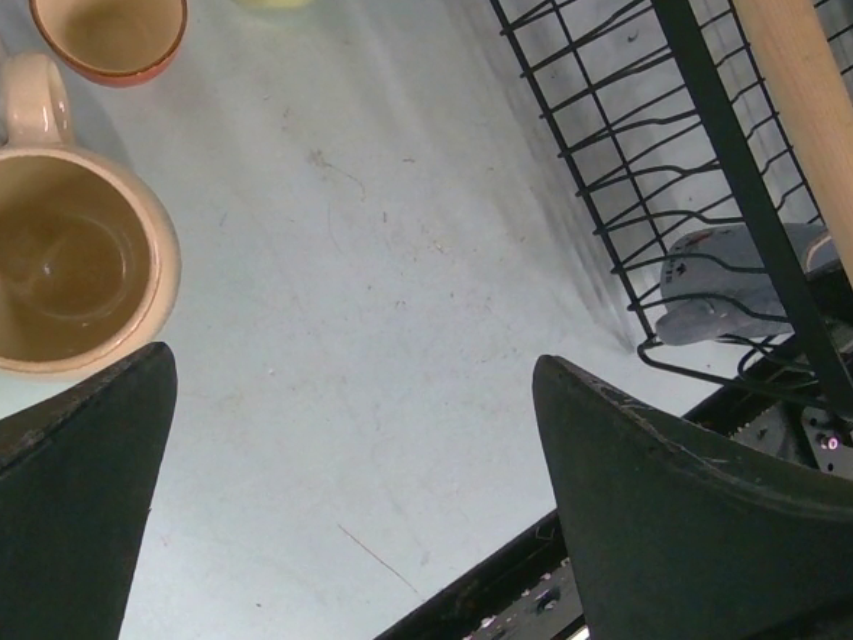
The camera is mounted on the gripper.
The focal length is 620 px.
Which side of the image, right or left, is farther from the tan mug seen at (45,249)?
right

Suppose a fan blew on the tan mug from the side that faces away from the centre of the picture. Which way would it get pushed, left or right?
right

